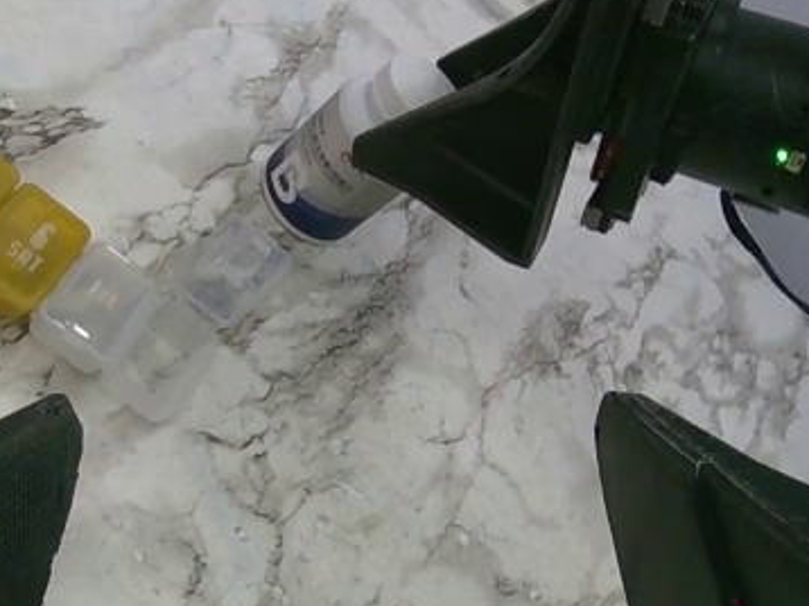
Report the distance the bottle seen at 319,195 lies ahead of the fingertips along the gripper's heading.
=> ~19.5 centimeters
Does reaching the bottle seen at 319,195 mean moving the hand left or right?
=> Left
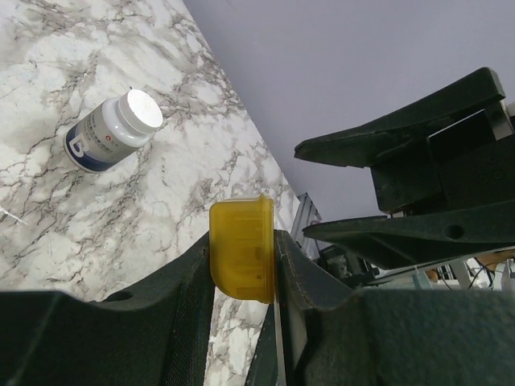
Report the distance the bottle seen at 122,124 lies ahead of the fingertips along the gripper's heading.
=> ~14.2 centimeters
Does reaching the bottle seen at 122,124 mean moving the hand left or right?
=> Left
